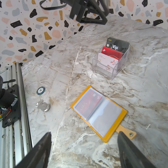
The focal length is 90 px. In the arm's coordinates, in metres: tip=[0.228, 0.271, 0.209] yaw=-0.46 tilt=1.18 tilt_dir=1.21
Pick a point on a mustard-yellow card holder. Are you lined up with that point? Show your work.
Mustard-yellow card holder: at (97, 111)
Going straight down, the gripper lands at: (102, 155)
Offset right in the picture: about 0.001 m
Offset up in the picture: about 0.102 m
Picture right, in the arm's axes = (cos(yaw), sin(yaw)) = (cos(-0.46), sin(-0.46)) = (0.896, -0.444)
Picture up, in the arm's axes = (-sin(yaw), cos(yaw)) = (0.444, 0.896)
Move = offset right * picture right + offset up * picture up = 0.001 * (0.896, -0.444) + 0.102 * (0.444, 0.896) = (0.046, 0.091) m
Goal = tip + move = (0.228, 0.271) + (0.046, 0.091) = (0.274, 0.362) m
Distance to move = sqrt(0.046^2 + 0.091^2) = 0.102 m
Lined up (within 0.02 m)? 0.102 >= 0.02, so no
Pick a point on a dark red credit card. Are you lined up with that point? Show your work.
Dark red credit card: at (88, 104)
Going straight down, the gripper lands at: (102, 155)
Offset right in the picture: about -0.028 m
Offset up in the picture: about 0.129 m
Picture right, in the arm's axes = (cos(yaw), sin(yaw)) = (cos(-0.46), sin(-0.46)) = (0.896, -0.444)
Picture up, in the arm's axes = (-sin(yaw), cos(yaw)) = (0.444, 0.896)
Move = offset right * picture right + offset up * picture up = -0.028 * (0.896, -0.444) + 0.129 * (0.444, 0.896) = (0.032, 0.128) m
Goal = tip + move = (0.228, 0.271) + (0.032, 0.128) = (0.260, 0.399) m
Distance to move = sqrt(0.032^2 + 0.128^2) = 0.132 m
Lined up (within 0.02 m)? 0.132 >= 0.02, so no
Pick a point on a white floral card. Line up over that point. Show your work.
White floral card: at (107, 62)
Going straight down, the gripper lands at: (102, 155)
Offset right in the picture: about 0.061 m
Offset up in the picture: about 0.269 m
Picture right, in the arm's axes = (cos(yaw), sin(yaw)) = (cos(-0.46), sin(-0.46)) = (0.896, -0.444)
Picture up, in the arm's axes = (-sin(yaw), cos(yaw)) = (0.444, 0.896)
Move = offset right * picture right + offset up * picture up = 0.061 * (0.896, -0.444) + 0.269 * (0.444, 0.896) = (0.174, 0.214) m
Goal = tip + move = (0.228, 0.271) + (0.174, 0.214) = (0.402, 0.485) m
Distance to move = sqrt(0.174^2 + 0.214^2) = 0.276 m
Lined up already (within 0.02 m)? 0.276 >= 0.02, so no
